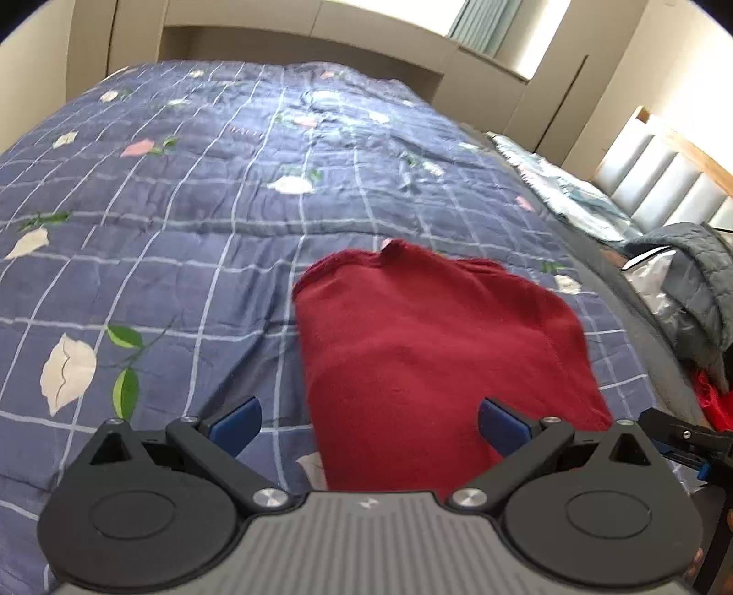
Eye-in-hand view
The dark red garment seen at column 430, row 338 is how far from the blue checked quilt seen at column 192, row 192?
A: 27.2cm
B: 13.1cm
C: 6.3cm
A: 27.2cm

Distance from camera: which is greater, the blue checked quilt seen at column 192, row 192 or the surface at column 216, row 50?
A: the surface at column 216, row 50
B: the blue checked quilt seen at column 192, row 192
A: the surface at column 216, row 50

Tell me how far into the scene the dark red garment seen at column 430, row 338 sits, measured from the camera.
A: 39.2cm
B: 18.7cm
B: 18.7cm

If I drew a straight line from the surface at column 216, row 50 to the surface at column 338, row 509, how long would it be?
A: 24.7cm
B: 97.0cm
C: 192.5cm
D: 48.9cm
C: 192.5cm

